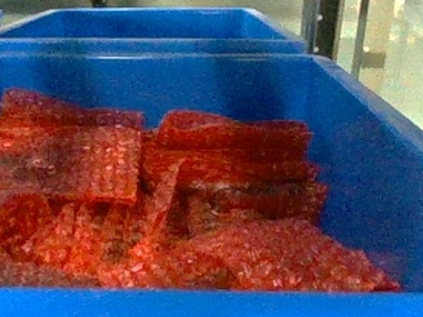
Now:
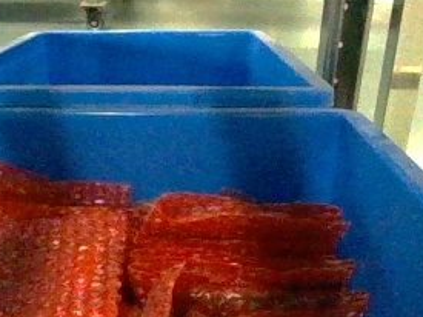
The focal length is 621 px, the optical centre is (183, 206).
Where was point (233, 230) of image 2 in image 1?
[223, 140]
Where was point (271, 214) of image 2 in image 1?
[253, 128]
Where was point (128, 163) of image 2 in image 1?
[140, 99]
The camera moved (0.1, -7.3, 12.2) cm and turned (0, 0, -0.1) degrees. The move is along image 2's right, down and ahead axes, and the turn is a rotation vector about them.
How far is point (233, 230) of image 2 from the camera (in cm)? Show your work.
In image 1: (223, 140)
Lens distortion: small
Without the rotation = (223, 140) rotated by (0, 0, 0.1) degrees = (223, 140)
Shift in y = 140 − 230 = -90 px
Pixels from centre = 140 − 206 = -66 px
Depth = (focal length × move down − pixels from centre × move ahead) / shift = (621 × (-7.3) − (-66) × 12.2) / (-90) = (-4533.3 − (-805.2)) / (-90) = -3728.1 / (-90) = 41.4 cm
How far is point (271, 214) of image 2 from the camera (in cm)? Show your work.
In image 1: (253, 128)
Lens distortion: small
Without the rotation = (253, 128) rotated by (0, 0, 0.1) degrees = (253, 128)
Shift in y = 128 − 214 = -86 px
Pixels from centre = 128 − 206 = -78 px
Depth = (focal length × move down − pixels from centre × move ahead) / shift = (621 × (-7.3) − (-78) × 12.2) / (-86) = (-4533.3 − (-951.6)) / (-86) = -3581.7 / (-86) = 41.6 cm
